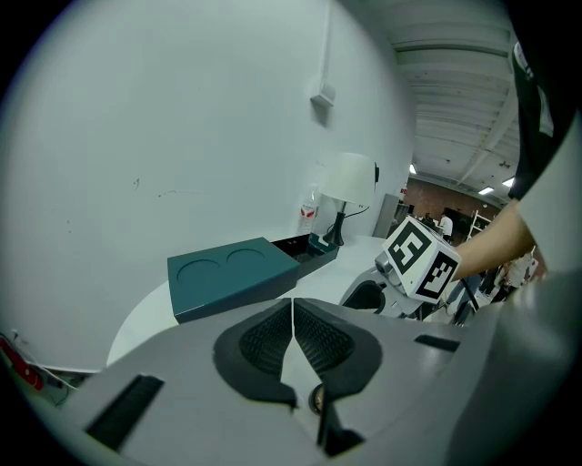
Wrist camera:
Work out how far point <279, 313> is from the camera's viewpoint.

About 8.4 centimeters from the camera.

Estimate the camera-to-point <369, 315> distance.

Its depth is about 6.6 centimeters.

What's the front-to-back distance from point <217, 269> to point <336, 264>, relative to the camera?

Point <336, 264> sits 20.0 centimeters further back.

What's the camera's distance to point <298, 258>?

I'd say 47.2 centimeters.

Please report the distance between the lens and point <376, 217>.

Roughly 111.3 centimeters.

